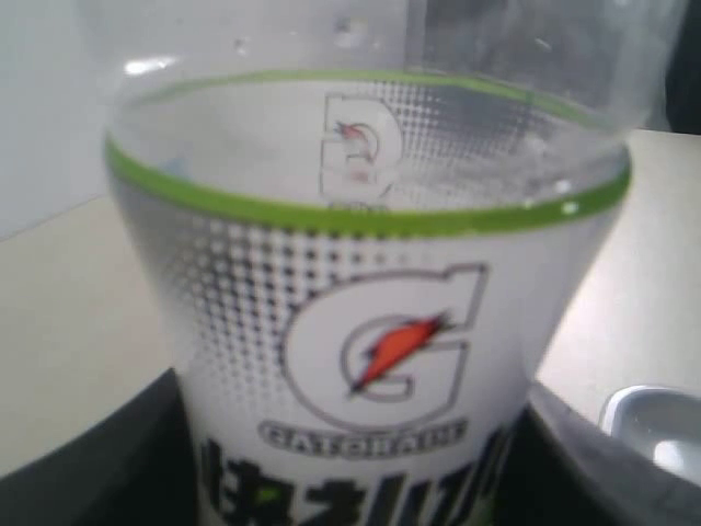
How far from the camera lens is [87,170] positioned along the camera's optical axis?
41.3cm

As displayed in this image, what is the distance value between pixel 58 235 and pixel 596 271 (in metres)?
0.364

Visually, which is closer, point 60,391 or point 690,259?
point 60,391

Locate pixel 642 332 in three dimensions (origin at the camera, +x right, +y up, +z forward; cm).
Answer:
(15.8, -5.0, 29.2)

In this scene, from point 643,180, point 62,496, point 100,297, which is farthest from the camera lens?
point 643,180

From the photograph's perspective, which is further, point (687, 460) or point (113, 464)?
point (687, 460)

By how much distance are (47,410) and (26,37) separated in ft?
0.785

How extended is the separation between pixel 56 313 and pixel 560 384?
10.13 inches

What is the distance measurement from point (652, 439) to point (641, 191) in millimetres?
331

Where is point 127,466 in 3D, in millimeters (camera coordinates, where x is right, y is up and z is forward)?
(-27, -27, 66)

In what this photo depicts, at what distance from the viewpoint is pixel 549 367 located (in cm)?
26.3

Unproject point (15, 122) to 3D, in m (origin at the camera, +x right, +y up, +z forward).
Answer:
(-0.211, 0.074, 0.345)

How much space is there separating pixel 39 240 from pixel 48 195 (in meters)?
0.038

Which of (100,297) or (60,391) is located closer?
(60,391)

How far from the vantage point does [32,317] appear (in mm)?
283

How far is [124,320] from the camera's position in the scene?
0.286m

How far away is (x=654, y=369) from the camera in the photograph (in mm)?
263

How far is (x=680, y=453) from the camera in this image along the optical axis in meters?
0.216

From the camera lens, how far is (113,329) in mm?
278

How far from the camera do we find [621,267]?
0.358 meters

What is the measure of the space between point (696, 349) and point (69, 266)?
357 millimetres

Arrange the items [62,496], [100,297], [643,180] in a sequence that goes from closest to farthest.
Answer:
[62,496], [100,297], [643,180]

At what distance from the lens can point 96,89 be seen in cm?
39.7
